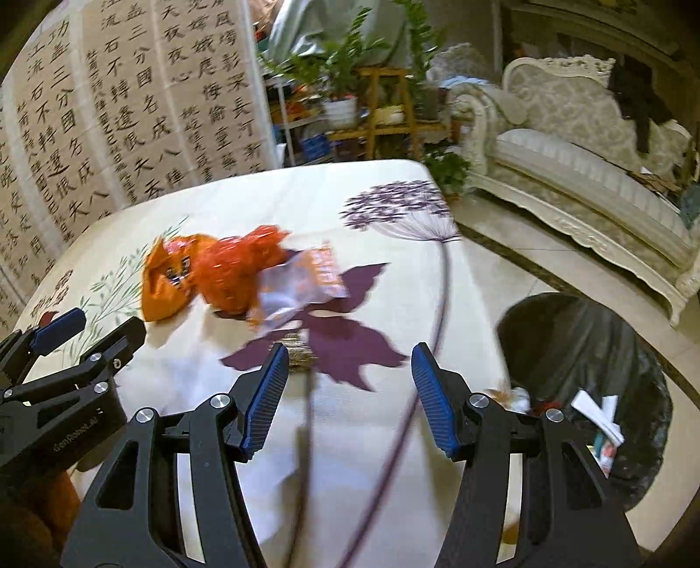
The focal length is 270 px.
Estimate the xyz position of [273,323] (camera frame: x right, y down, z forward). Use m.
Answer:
(-0.050, 0.026, 0.168)

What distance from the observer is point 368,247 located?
0.221 m

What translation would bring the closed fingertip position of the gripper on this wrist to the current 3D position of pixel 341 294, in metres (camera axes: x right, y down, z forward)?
(-0.007, -0.029, 0.034)

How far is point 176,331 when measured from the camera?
0.176 meters

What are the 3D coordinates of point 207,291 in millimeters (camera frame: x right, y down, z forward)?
(-101, 7, 171)

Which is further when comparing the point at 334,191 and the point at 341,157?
the point at 341,157

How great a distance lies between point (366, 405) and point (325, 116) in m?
1.209

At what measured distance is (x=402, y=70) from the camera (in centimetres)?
85.5

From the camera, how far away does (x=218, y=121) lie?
77.0 cm

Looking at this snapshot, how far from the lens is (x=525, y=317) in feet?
0.854

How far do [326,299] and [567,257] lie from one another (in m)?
1.442

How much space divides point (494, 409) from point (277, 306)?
0.468 feet

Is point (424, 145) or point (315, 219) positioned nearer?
point (315, 219)

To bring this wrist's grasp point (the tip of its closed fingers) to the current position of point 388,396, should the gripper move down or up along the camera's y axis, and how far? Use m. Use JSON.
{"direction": "down", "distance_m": 0.024}

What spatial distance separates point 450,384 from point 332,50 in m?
1.263

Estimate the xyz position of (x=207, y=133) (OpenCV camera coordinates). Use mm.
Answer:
(-517, -539, 766)

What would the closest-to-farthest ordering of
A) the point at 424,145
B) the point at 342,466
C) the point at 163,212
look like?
1. the point at 342,466
2. the point at 163,212
3. the point at 424,145

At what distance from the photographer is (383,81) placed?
91.4cm

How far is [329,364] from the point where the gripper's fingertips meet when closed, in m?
0.027

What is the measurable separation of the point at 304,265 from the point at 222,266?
0.056 metres

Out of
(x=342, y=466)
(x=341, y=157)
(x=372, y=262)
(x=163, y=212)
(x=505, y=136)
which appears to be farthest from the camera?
(x=341, y=157)

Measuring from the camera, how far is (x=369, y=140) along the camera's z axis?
3.443ft

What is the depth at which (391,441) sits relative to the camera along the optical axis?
114 mm

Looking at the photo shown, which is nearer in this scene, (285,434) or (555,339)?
(285,434)

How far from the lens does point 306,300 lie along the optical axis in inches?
6.75

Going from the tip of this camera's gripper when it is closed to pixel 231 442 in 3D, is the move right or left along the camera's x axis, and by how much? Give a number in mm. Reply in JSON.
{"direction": "left", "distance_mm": 35}

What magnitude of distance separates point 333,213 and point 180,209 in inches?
10.04
